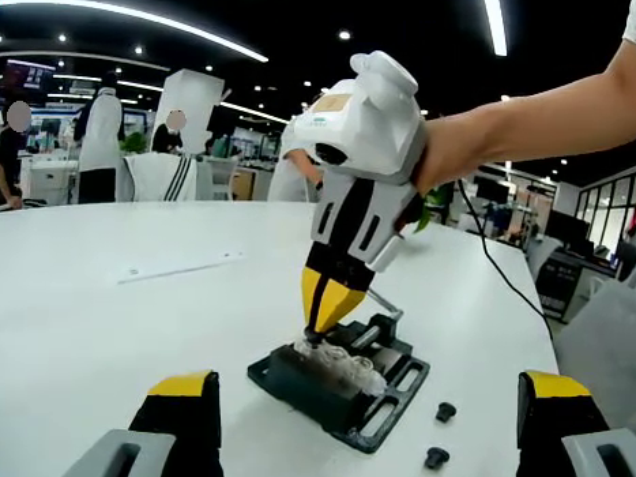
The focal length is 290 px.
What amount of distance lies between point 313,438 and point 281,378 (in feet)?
0.188

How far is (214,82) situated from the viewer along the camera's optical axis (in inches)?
166.95

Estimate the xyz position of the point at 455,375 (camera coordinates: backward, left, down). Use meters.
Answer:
(-0.295, -0.165, 0.169)

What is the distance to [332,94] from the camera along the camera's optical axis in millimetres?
164

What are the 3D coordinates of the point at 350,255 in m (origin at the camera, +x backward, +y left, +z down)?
(-0.211, -0.024, 0.012)

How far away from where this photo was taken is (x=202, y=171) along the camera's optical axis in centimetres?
114.3

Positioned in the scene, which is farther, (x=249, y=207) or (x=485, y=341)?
(x=249, y=207)

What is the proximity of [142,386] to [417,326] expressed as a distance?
0.386 m

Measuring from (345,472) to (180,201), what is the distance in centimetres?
110.7

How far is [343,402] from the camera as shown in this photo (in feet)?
0.607

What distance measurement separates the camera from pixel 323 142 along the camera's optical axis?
167 mm

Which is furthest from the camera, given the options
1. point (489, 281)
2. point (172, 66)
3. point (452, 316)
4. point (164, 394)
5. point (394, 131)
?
point (172, 66)

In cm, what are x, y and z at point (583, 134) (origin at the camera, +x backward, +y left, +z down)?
(-14.6, -20.8, -9.1)

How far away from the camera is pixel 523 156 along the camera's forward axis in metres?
0.187

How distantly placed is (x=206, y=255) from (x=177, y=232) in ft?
0.576

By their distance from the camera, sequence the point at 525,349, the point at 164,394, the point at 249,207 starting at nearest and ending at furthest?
1. the point at 164,394
2. the point at 525,349
3. the point at 249,207

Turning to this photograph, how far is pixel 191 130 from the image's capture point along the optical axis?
412.9 centimetres

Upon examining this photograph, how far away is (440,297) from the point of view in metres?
0.553

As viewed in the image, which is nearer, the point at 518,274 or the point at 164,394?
the point at 164,394

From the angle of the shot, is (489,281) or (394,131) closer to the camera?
(394,131)

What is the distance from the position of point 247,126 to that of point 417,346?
586.6cm

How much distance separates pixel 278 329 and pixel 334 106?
0.922ft

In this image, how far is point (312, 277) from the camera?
229mm
